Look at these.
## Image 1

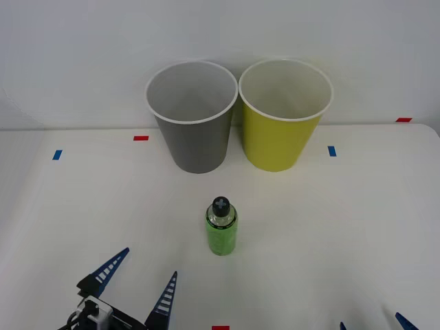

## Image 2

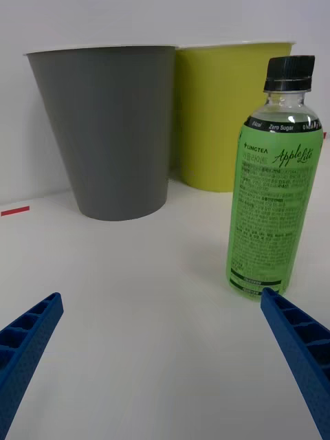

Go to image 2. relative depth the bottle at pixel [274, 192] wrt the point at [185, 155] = -29 cm.
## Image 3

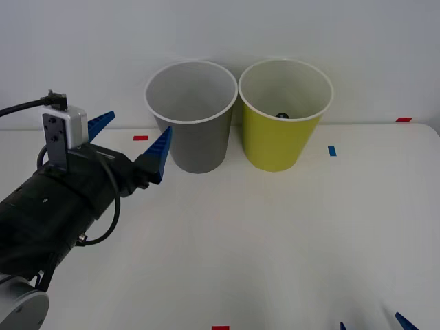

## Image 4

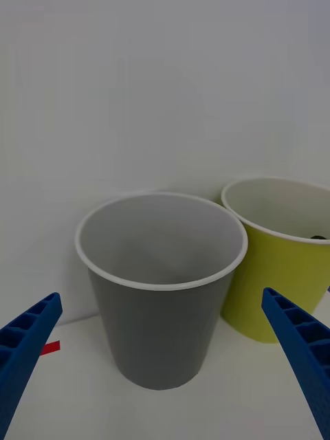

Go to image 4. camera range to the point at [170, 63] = 35 cm.
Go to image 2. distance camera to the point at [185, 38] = 50 cm.
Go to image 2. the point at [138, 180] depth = 39 cm.
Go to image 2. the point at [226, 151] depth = 44 cm.
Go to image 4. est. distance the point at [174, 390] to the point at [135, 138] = 37 cm.
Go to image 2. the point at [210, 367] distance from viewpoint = 21 cm.
